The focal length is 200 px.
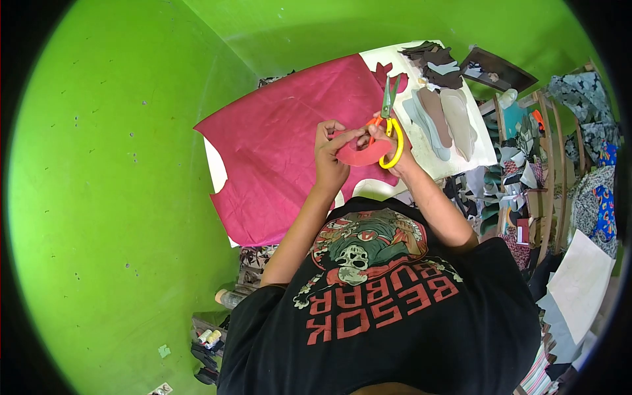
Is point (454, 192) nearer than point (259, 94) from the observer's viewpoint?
No

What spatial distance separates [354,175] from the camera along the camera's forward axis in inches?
27.35

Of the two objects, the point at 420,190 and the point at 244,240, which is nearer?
the point at 420,190

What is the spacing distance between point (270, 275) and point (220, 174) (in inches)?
22.24

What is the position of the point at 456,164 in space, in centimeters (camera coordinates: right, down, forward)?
(51.6, -11.8, 63.8)

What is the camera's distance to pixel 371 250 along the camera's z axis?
0.992 ft

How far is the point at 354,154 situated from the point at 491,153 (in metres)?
0.680

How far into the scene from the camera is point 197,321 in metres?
0.880

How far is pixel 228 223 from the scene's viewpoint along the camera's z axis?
2.582 ft

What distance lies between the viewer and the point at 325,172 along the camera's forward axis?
386 mm

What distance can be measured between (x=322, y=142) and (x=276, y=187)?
0.412m

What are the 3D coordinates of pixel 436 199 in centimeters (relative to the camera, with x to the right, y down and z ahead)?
(23.5, 0.9, 36.5)

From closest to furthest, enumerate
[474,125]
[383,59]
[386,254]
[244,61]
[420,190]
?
[386,254] → [420,190] → [474,125] → [383,59] → [244,61]

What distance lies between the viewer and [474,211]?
1235 millimetres

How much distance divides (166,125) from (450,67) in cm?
126.2

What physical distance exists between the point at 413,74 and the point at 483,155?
16.95 inches

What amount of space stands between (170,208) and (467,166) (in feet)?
4.469

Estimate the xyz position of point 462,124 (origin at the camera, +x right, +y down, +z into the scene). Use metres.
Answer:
(0.547, -0.275, 0.609)

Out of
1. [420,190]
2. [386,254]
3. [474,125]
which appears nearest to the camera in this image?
[386,254]

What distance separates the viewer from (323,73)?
2.340 feet

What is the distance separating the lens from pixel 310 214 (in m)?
0.405

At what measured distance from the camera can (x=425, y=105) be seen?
0.646m
